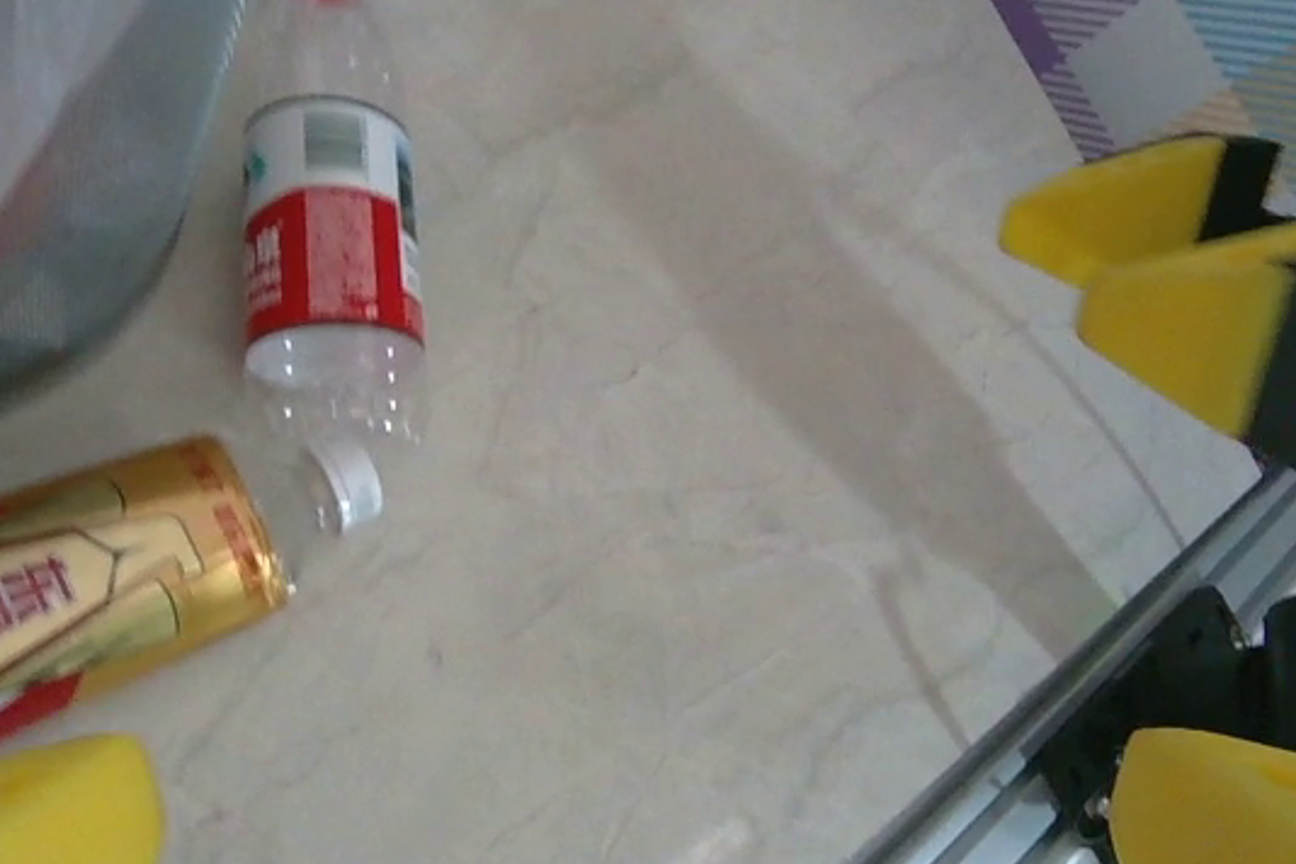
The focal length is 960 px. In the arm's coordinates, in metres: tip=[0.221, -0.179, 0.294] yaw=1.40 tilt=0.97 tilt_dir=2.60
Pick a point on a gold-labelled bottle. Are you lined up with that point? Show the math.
Gold-labelled bottle: pixel (61, 593)
Where the gripper would land, going straight down: (251, 829)
Error right in the image: about -0.066 m
Error up in the image: about 0.058 m
Image right, in the arm's axes = (cos(yaw), sin(yaw)) = (cos(1.40), sin(1.40)) = (0.170, 0.985)
Image up, in the arm's axes = (-sin(yaw), cos(yaw)) = (-0.985, 0.170)
Move = error right * image right + error up * image up = -0.066 * (0.170, 0.985) + 0.058 * (-0.985, 0.170) = (-0.068, -0.055) m
Target = tip + move = (0.221, -0.179) + (-0.068, -0.055) = (0.153, -0.234) m
Distance to move = sqrt((-0.068)^2 + (-0.055)^2) = 0.087 m
Lined up (within 0.02 m)? 0.087 >= 0.02, so no
